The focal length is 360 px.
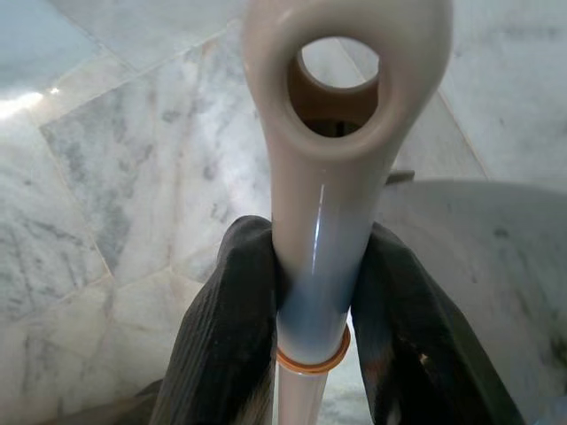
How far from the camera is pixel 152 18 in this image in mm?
628

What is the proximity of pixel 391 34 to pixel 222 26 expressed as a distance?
0.64 metres

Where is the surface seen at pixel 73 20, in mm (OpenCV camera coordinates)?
(-383, -339, 640)

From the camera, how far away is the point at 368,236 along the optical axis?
7.6 centimetres

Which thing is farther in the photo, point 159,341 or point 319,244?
point 159,341

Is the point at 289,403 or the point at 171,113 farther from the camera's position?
the point at 171,113

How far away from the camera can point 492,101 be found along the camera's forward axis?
0.59 m

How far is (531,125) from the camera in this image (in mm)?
582

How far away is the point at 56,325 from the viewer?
698mm

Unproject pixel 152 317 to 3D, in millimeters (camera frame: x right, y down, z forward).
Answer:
(-256, 199, 680)

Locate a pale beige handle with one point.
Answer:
(341, 133)

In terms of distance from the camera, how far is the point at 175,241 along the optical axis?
66.2 centimetres

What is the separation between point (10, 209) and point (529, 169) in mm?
922

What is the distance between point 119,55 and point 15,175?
300mm

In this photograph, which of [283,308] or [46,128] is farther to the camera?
[46,128]

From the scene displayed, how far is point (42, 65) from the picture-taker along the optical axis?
65.1cm

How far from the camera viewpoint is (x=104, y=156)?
2.159ft

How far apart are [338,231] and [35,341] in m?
0.85
